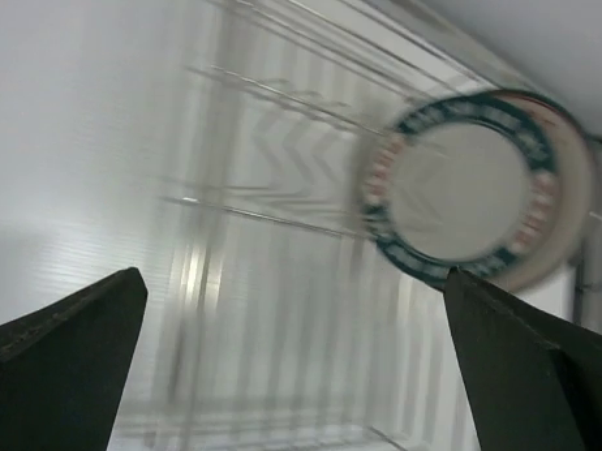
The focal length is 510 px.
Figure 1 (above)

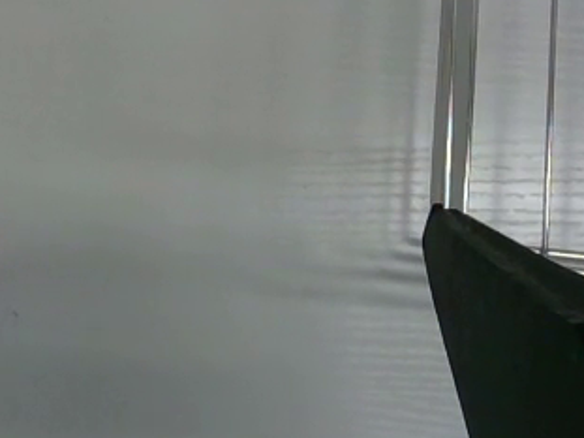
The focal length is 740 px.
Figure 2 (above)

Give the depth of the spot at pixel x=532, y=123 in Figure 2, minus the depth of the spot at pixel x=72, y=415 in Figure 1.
19.1cm.

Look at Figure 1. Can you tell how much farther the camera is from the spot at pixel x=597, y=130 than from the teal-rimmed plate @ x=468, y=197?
49.9cm.

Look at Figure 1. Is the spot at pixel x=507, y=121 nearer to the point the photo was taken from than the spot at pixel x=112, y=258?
No.

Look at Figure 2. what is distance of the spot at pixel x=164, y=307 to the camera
29.3cm.

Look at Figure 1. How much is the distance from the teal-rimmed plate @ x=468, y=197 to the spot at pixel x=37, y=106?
35.6cm.

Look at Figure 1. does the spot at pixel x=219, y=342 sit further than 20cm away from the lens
Yes.

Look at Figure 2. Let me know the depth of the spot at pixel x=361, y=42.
29.7cm.

